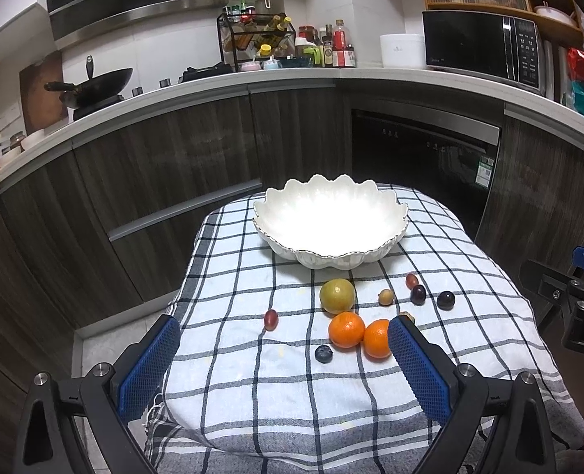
**Question:** How far is the table located at 246,376 located from the point at 404,57? Round it. Reply in plain English.
**Answer:** It comes to 1.17 m.

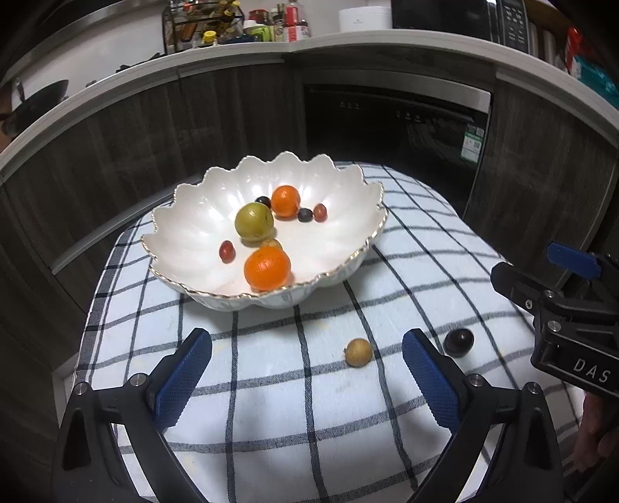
**Question:** How far is the cloth located at 271,425 located from the tan fruit located at 359,353? Round it. Reply in plain English.
**Answer:** It comes to 0.09 m.

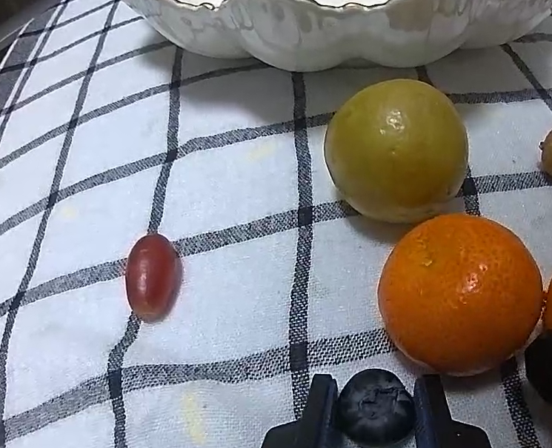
**Question:** How far is the checked cloth located at 47,169 located from the white scalloped bowl located at 305,28? Round it. Reply in plain English.
**Answer:** It comes to 0.15 m.

